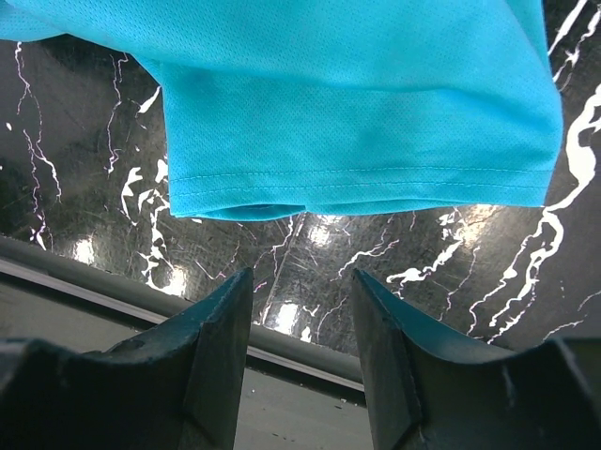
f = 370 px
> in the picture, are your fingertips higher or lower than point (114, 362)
higher
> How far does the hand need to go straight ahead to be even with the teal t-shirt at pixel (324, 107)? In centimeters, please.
7.1 cm
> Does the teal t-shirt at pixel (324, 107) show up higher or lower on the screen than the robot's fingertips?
higher
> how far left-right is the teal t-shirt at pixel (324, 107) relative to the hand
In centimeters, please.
1.1 cm right
